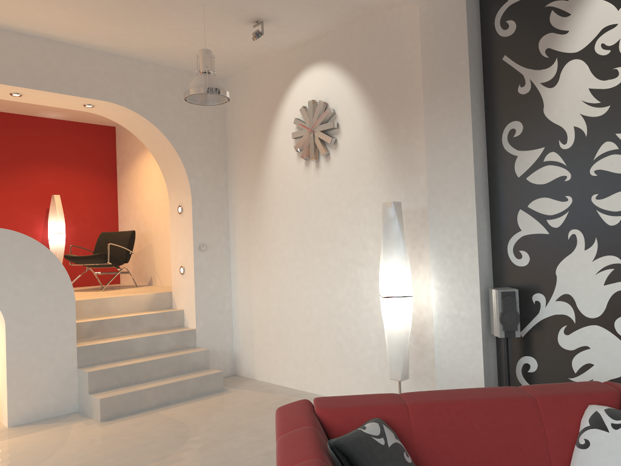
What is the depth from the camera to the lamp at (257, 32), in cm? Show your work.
Opposite edges: (258, 21), (258, 39)
Actual span parallel to the image plane: about 16.3 cm
Apparent span = 39 - 21 = 18 px
Focal length: about 540 px
Depth = focal length * actual span / apparent span = 540 * 16.3 / 18 = 489.0 cm
